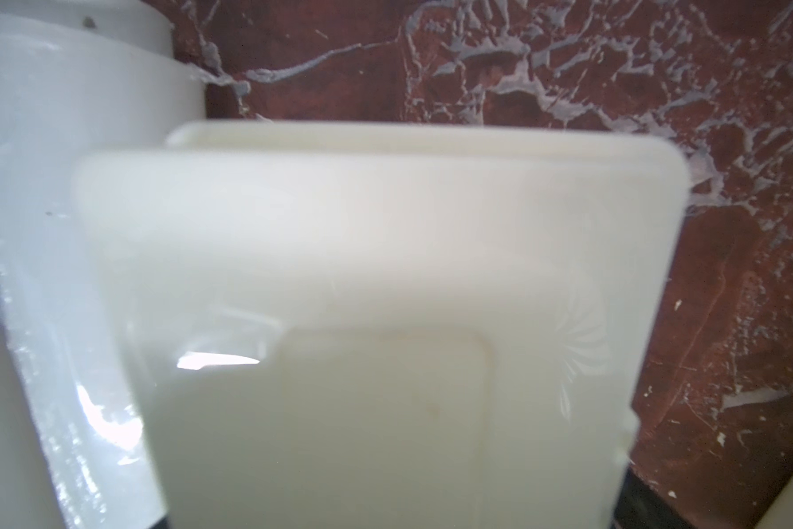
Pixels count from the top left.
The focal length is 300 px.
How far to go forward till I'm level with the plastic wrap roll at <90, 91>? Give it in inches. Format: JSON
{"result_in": 1.0}

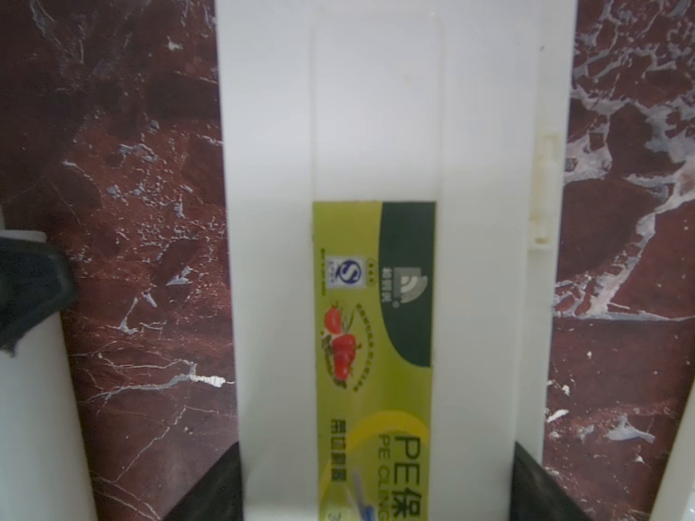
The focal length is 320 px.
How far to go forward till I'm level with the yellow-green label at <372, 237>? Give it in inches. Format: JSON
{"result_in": 0.4}

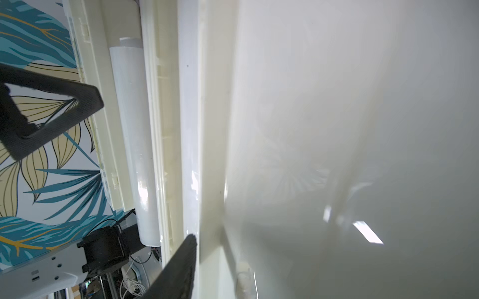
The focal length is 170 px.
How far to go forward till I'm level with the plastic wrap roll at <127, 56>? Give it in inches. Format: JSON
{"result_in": 7.0}

